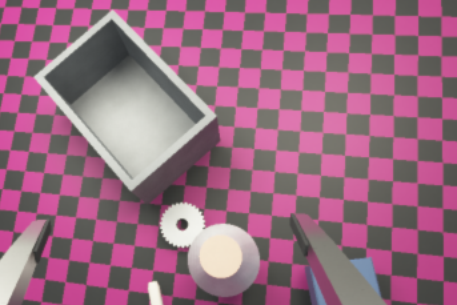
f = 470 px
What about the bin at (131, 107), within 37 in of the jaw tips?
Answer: yes
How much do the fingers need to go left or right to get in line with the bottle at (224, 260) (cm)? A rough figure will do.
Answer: right: 4 cm
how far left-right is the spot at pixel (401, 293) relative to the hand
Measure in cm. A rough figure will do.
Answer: right: 24 cm
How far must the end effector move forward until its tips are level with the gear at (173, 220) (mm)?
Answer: 302 mm
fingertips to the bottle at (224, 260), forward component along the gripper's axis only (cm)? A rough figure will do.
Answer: 13 cm
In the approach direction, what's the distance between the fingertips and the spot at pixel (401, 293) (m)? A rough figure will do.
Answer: 0.23 m
